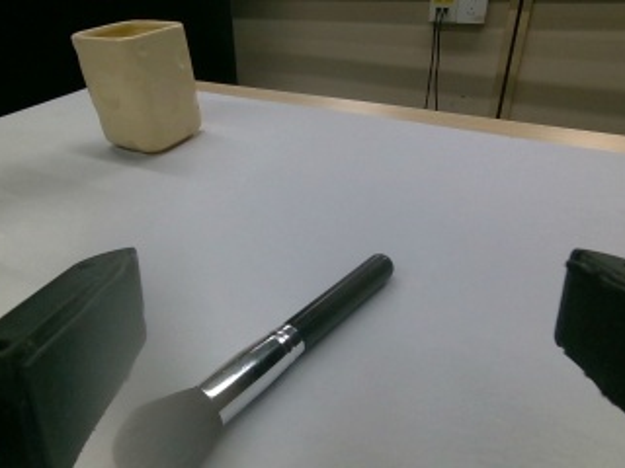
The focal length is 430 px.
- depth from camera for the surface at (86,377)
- 68 millimeters
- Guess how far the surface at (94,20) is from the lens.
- 920 millimeters
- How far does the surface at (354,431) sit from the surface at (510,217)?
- 194 millimeters
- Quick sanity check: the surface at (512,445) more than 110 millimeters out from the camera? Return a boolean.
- true
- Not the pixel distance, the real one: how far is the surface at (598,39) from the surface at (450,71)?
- 411 millimeters
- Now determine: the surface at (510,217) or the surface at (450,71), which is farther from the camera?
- the surface at (450,71)
